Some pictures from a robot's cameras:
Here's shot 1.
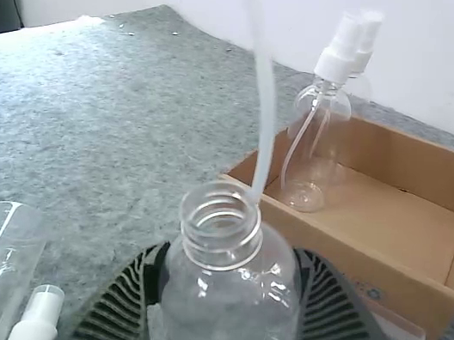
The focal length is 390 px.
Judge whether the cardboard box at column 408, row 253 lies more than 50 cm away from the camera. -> no
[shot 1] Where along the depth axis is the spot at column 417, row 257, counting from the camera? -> Estimated at 28 cm.
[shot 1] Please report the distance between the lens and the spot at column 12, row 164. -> Depth: 34 cm.
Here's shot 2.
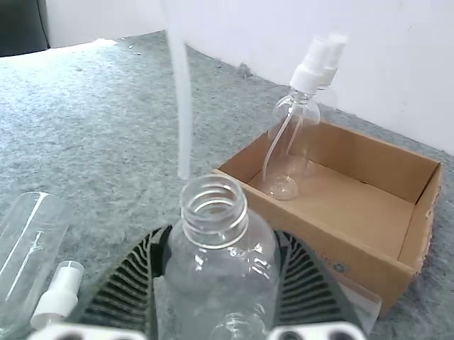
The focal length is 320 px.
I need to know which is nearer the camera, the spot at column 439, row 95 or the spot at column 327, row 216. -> The spot at column 327, row 216, I think.
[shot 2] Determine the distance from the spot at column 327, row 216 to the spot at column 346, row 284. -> Straight line: 9 cm.
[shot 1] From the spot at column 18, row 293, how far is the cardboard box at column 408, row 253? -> Looks like 26 cm.
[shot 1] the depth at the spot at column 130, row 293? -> Roughly 10 cm from the viewpoint.
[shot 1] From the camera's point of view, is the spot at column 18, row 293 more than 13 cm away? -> yes
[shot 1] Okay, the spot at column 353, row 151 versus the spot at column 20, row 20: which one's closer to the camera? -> The spot at column 353, row 151 is closest.
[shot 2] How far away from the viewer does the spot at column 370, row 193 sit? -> About 33 cm from the camera.
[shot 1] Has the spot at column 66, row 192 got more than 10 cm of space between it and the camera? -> yes
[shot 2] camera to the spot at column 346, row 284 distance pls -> 22 cm from the camera.
